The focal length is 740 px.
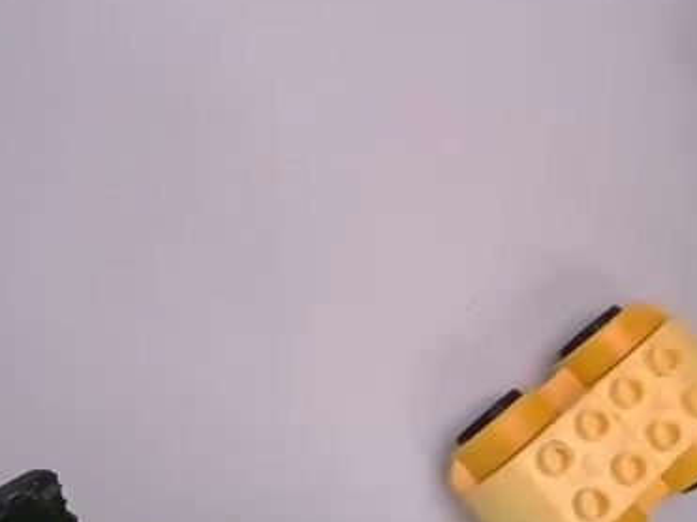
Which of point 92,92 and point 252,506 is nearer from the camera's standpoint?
point 252,506

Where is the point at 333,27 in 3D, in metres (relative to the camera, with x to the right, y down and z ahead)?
(-0.006, -0.097, 0.304)

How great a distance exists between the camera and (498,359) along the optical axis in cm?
25.7

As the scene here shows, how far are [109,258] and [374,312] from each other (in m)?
0.094

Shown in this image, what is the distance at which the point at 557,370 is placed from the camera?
0.238 m

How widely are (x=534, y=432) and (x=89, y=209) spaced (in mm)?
171

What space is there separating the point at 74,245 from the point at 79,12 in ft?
0.330

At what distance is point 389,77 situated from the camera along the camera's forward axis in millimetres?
296

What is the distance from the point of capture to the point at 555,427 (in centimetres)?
21.1

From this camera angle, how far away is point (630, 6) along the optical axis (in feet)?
1.042

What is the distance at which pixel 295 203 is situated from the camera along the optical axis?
0.275m

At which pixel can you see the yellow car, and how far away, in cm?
(604, 442), 20.9 cm

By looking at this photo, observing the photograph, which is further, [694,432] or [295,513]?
[295,513]

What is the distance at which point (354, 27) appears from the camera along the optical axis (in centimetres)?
30.5

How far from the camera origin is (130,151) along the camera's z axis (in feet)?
0.916

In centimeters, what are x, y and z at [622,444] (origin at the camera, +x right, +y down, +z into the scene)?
(8.1, 5.4, 20.9)

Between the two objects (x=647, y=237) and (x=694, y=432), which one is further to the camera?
(x=647, y=237)

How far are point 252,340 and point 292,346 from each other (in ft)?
0.044
